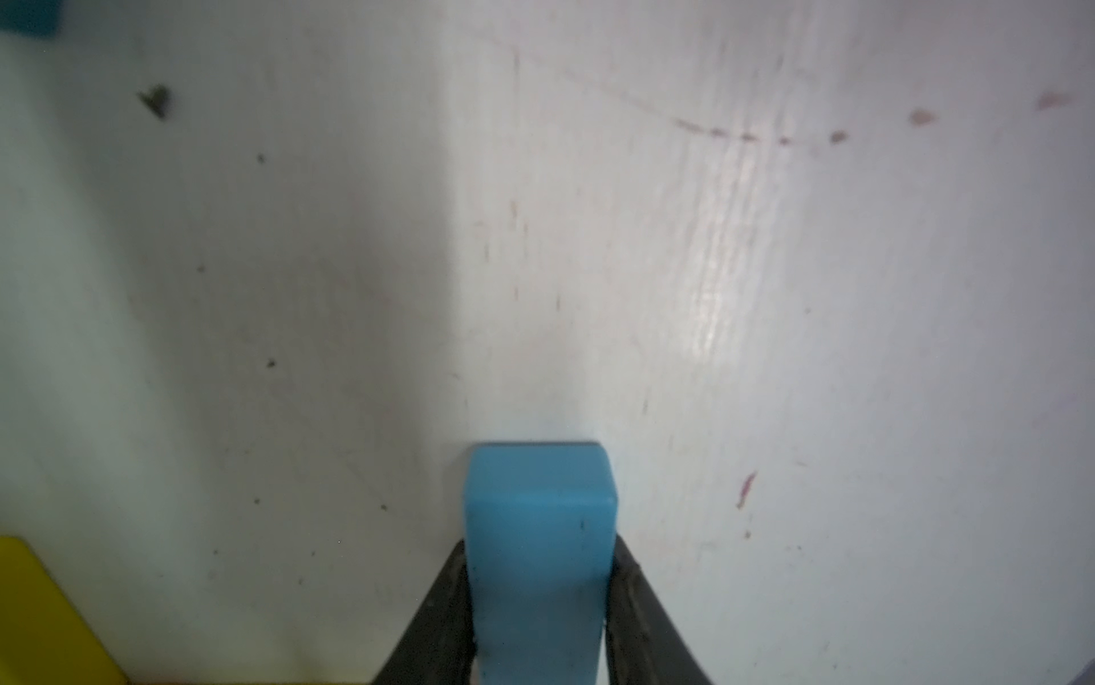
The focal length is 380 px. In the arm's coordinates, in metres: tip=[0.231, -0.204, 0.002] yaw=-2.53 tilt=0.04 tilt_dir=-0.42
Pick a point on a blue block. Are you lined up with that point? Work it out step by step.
Blue block: pixel (538, 491)
Where the gripper would land: (541, 554)
Error right in the image ≈ -0.001 m
Error up in the image ≈ 0.032 m
Image right, in the arm's axes = (cos(yaw), sin(yaw)) = (cos(-2.53), sin(-2.53)) = (-0.819, -0.574)
Image up, in the arm's axes = (-sin(yaw), cos(yaw)) = (0.574, -0.819)
Move = error right × image right + error up × image up = -0.001 × (-0.819, -0.574) + 0.032 × (0.574, -0.819) = (0.019, -0.026) m
New position = tip + move = (0.231, -0.204) + (0.019, -0.026) = (0.250, -0.230) m
Distance to move = √(0.019² + (-0.026)²) = 0.032 m
Lined up (within 0.02 m)? 0.032 ≥ 0.02, so no
